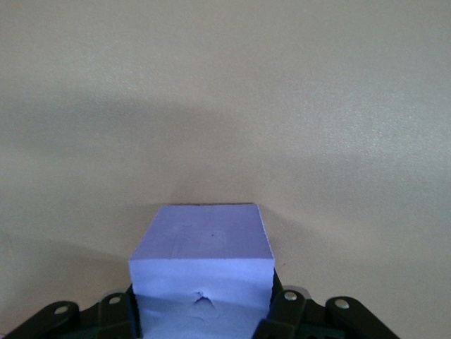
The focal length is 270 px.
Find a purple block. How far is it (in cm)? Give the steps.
Pixel: (202, 259)
Endpoints: (130, 271), (273, 271)
Apparent size = 273 - 130 = 143 px
Real size ≈ 5.9 cm
Distance = focal length × real size / apparent size = 270 × 5.9 / 143 = 11.1 cm
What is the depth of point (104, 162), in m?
0.168
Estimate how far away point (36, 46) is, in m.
0.159
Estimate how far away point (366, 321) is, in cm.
9.5
